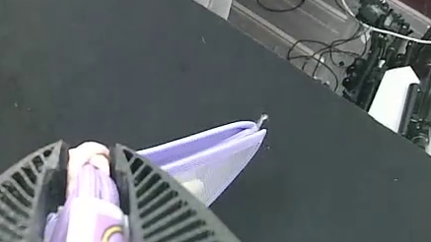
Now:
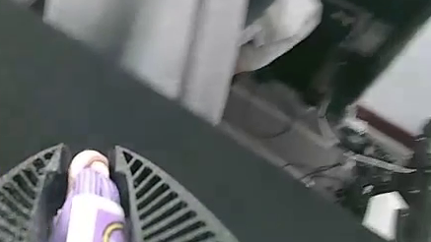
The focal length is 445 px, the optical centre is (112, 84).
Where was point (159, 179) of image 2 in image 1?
on the gripper
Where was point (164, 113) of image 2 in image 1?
[168, 12]
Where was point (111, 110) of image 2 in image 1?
[107, 12]
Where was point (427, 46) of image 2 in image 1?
out of view
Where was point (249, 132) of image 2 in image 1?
[260, 6]
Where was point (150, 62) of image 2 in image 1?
out of view
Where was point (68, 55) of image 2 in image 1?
out of view
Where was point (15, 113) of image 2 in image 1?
out of view
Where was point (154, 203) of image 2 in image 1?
on the gripper
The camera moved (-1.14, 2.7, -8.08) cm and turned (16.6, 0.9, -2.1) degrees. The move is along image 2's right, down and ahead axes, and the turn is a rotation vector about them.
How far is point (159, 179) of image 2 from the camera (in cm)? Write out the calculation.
In image 1: it moves with the camera, so can't triangulate
Depth by eye ≈ 11.6 cm
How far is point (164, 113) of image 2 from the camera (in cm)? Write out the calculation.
In image 1: (168, 12)
Lens distortion: small
Corrected for the turn = (168, 12) rotated by (-16.6, -0.9, 2.1) degrees = (161, 144)
Shift in y = 144 - 113 = 31 px
Pixels from centre = 144 - 84 = 60 px
Depth = (focal length · move down - pixels from centre · move ahead) / shift = (445 · 2.7 - 60 · (-8.08)) / 31 = (1201.5 - (-484.8)) / 31 = 1686.3 / 31 = 54.4 cm
